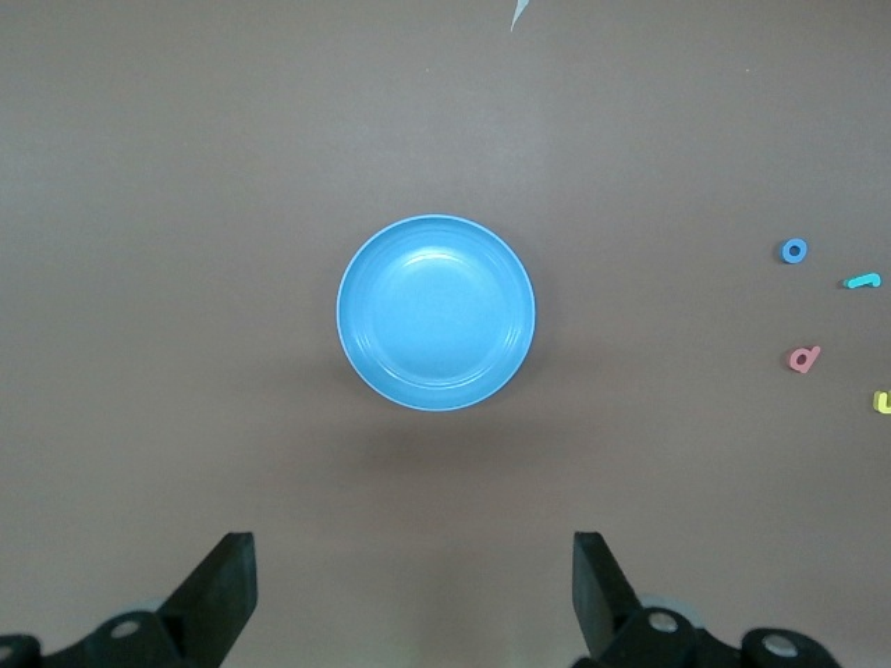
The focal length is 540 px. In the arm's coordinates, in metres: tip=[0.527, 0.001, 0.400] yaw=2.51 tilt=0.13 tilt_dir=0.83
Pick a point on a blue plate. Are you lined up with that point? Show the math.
Blue plate: pixel (435, 298)
Spot straight below the gripper: (445, 318)
Error right in the picture: about -0.010 m
Error up in the picture: about 0.022 m
Picture right, in the arm's axes = (cos(yaw), sin(yaw)) = (cos(2.51), sin(2.51)) = (-0.807, 0.590)
Picture up, in the arm's axes = (-sin(yaw), cos(yaw)) = (-0.590, -0.807)
Move = error right * picture right + error up * picture up = -0.010 * (-0.807, 0.590) + 0.022 * (-0.590, -0.807) = (-0.005, -0.024) m
New position = tip + move = (0.527, 0.001) + (-0.005, -0.024) = (0.522, -0.023) m
Distance to move = sqrt((-0.005)^2 + (-0.024)^2) = 0.025 m
Lined up (within 0.02 m)? 0.025 >= 0.02, so no
